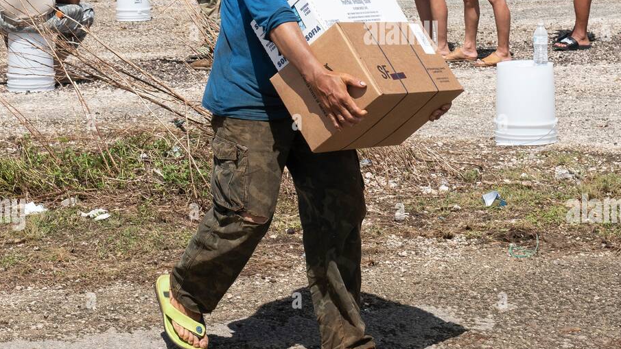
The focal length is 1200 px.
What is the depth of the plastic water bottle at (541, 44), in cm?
800.4
